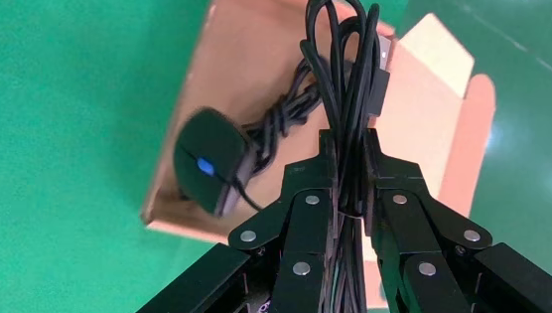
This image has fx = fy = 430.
For the box at pixel [247, 18] versus the spot at pixel [519, 10], closer to the camera is the box at pixel [247, 18].
From the lens, the spot at pixel [548, 87] is about 61.2 cm away.
distance from the spot at pixel [268, 154] to the box at pixel [247, 18] is roughly 13.1 cm
Seen from the camera, the spot at pixel [125, 221] lies at a depth of 39.0 cm.
A string stretched from the spot at pixel [283, 160] to the spot at pixel [125, 221] would measure 15.4 cm.
The depth at the spot at pixel [268, 154] is 41.5 cm.
Relative to the camera, the spot at pixel [52, 126] sits at a depth of 36.2 cm.
